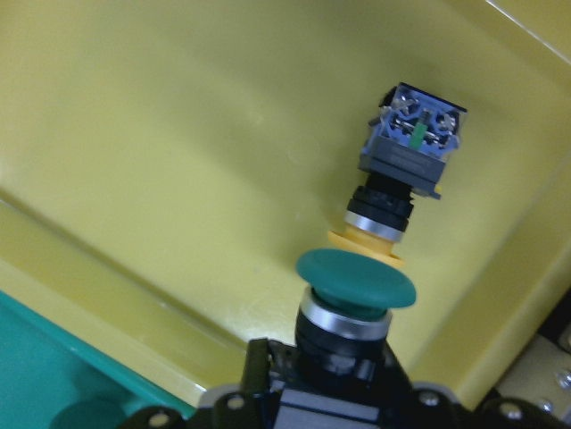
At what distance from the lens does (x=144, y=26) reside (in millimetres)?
201

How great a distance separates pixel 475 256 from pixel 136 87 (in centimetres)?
19.5

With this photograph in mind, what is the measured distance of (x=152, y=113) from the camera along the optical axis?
20.8 centimetres

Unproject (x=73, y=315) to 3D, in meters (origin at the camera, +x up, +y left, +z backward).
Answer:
(-0.046, 0.099, -0.193)

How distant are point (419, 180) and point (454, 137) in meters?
0.02

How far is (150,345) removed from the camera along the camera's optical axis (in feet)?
0.65

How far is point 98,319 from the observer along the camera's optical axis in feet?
0.64

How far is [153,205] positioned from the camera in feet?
0.70

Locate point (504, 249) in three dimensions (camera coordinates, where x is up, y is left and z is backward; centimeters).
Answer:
(-1.8, -11.4, -21.6)

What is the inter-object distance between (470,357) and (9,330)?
24.3 cm

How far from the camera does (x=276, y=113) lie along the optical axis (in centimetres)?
20.8

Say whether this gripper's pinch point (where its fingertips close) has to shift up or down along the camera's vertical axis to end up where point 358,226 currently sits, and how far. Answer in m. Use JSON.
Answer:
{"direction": "up", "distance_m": 0.053}

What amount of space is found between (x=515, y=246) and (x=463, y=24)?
4.47 inches

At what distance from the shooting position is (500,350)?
196 mm

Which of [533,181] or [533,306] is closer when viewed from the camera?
[533,306]

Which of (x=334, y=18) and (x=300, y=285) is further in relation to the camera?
(x=300, y=285)

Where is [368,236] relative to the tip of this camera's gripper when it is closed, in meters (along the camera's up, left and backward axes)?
(0.049, -0.024, -0.026)

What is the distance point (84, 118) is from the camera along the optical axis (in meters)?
0.21

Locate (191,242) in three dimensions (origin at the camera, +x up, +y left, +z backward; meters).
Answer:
(-0.014, 0.050, -0.218)

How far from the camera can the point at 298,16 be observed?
201 mm

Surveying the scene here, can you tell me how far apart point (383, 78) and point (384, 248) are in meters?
0.09

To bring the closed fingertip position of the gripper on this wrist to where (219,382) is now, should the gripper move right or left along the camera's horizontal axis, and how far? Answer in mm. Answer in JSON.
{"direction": "left", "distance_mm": 45}

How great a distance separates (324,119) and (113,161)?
0.11 metres

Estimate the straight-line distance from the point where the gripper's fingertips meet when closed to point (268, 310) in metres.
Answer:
0.07
